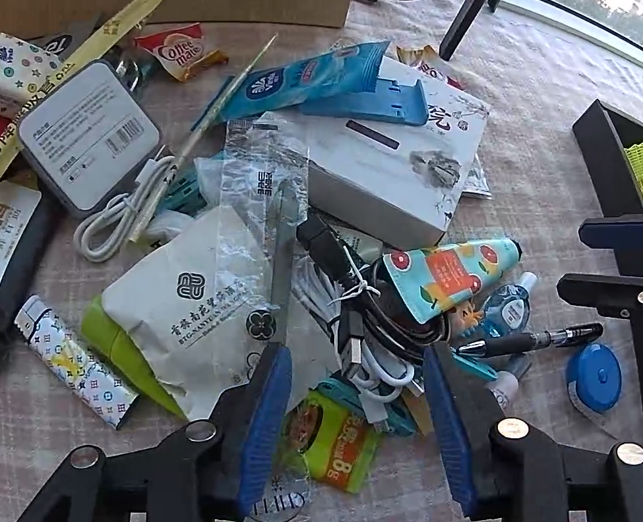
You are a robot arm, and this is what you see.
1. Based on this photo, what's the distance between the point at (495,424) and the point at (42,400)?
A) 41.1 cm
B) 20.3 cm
B
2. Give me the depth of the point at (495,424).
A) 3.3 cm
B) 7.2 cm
B
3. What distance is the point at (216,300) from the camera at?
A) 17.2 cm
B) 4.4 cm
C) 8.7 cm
A
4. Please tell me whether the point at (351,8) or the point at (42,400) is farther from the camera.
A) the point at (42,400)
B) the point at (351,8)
B
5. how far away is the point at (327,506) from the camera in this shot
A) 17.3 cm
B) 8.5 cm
A
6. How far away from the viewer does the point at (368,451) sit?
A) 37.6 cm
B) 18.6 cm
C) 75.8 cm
B
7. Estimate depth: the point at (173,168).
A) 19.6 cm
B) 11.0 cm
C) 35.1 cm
A
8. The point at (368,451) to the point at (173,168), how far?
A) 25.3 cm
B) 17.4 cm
B
